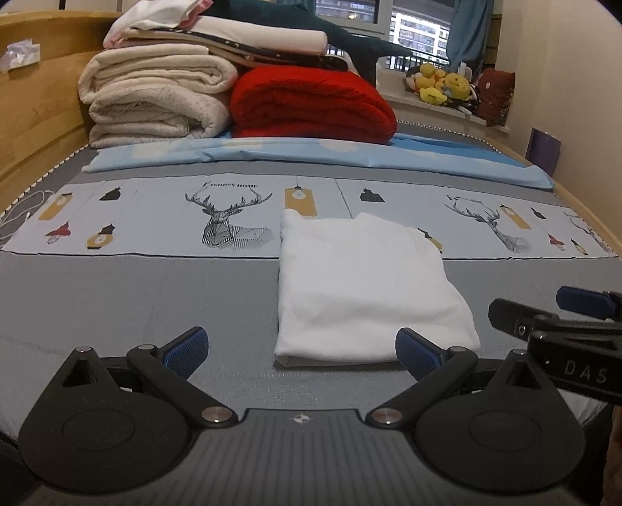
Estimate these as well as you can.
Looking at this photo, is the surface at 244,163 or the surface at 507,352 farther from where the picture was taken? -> the surface at 244,163
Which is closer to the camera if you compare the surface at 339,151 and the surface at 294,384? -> the surface at 294,384
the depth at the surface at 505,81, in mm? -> around 1160mm
